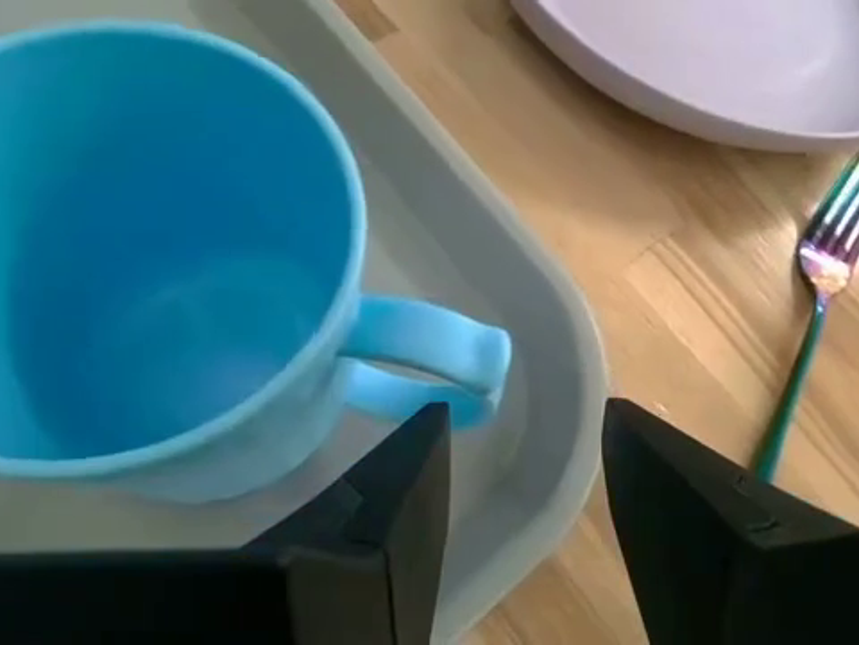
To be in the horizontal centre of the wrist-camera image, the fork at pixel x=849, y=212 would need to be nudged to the left.
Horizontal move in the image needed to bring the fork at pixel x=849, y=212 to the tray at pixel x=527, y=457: left.
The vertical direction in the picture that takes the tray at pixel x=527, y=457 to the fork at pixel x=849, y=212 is up.
